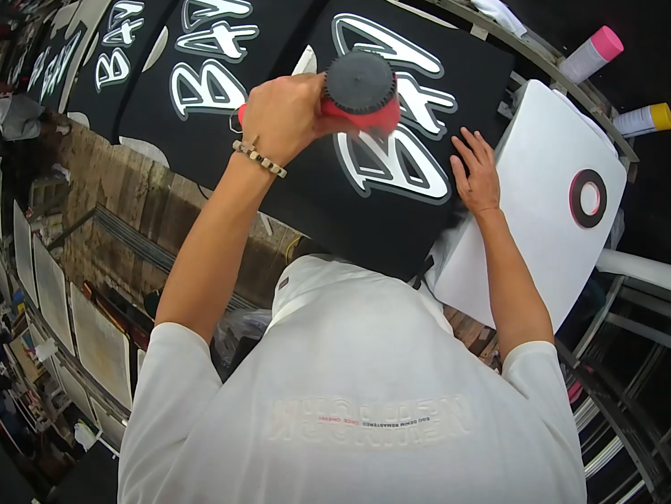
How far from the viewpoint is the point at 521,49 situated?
0.390 meters

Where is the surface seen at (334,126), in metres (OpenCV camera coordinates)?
(-0.001, -0.148, 0.304)

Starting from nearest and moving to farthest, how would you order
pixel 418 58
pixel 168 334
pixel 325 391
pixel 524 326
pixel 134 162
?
pixel 325 391, pixel 168 334, pixel 524 326, pixel 418 58, pixel 134 162

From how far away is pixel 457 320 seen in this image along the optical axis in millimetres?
1381

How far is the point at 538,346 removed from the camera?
0.266m

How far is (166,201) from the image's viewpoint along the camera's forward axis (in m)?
1.434

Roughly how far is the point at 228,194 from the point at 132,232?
5.698 feet

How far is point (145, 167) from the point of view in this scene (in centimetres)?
137.4

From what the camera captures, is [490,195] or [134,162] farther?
[134,162]

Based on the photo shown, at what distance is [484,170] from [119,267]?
217.5 cm

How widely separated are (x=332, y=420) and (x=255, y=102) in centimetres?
31.6

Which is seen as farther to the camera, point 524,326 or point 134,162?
point 134,162

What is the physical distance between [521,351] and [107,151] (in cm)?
228.5

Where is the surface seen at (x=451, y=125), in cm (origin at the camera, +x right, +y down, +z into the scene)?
(22.5, -24.6, 46.7)

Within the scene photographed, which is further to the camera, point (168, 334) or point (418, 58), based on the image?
point (418, 58)

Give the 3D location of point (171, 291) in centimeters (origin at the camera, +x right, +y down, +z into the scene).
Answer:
(-19.0, 4.6, 27.8)

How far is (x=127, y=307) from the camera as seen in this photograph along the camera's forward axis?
165.2cm

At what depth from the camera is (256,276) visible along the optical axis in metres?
1.403

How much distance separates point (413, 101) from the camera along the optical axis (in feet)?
1.525

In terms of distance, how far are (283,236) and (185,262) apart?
3.706 feet

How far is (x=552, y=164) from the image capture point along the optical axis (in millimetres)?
444

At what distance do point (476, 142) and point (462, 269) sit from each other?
26.0cm

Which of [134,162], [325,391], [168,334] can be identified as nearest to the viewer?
[325,391]
